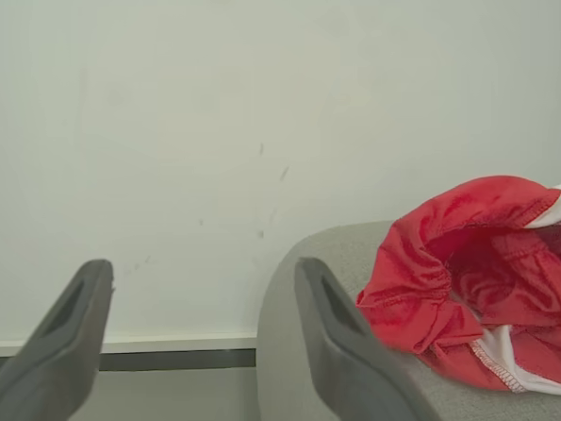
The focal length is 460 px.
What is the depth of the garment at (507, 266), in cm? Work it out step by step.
True size ~ 13.4 cm
Endpoints: (502, 389), (511, 176)
Apparent size = sqrt((511 - 502)**2 + (389 - 176)**2) = 213 px
Depth = focal length * true size / apparent size = 460 * 13.4 / 213 = 28.9 cm
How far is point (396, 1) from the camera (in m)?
0.540
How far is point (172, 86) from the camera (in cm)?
58.5
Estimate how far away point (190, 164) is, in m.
0.632
